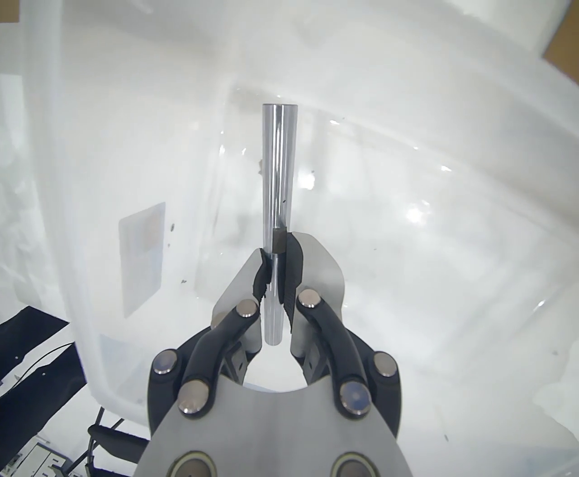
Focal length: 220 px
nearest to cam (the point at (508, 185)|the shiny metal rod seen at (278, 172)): The shiny metal rod seen at (278, 172).
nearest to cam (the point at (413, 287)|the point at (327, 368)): The point at (327, 368).
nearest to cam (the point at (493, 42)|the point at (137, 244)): The point at (493, 42).
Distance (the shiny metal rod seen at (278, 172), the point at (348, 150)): 7 cm.
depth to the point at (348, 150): 14 cm.
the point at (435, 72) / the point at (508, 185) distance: 9 cm.
